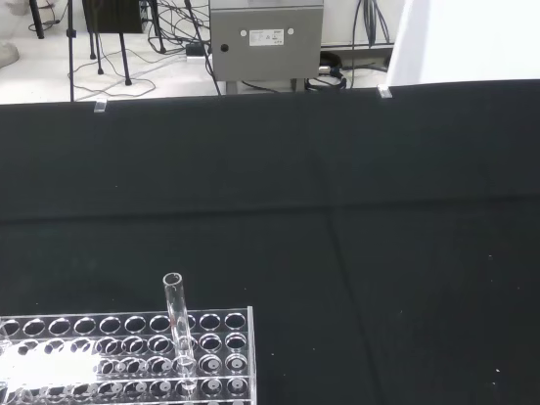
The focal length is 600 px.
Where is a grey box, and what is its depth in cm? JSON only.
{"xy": [266, 40], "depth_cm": 206.9}
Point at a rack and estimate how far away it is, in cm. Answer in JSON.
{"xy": [110, 378], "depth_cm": 55.9}
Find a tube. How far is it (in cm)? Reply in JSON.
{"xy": [175, 318], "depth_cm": 51.9}
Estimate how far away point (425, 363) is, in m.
0.61
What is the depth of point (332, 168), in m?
0.88
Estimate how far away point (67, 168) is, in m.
0.90
